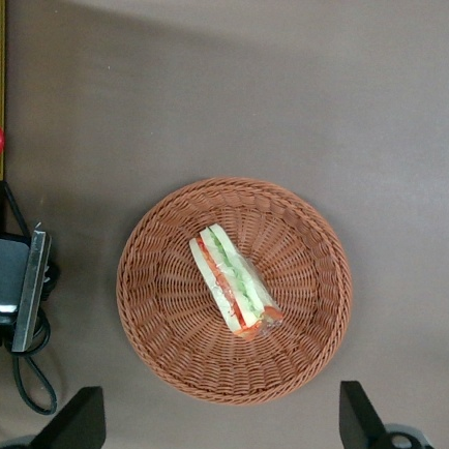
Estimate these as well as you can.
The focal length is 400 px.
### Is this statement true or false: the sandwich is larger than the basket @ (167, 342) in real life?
false

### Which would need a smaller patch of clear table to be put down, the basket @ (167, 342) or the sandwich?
the sandwich

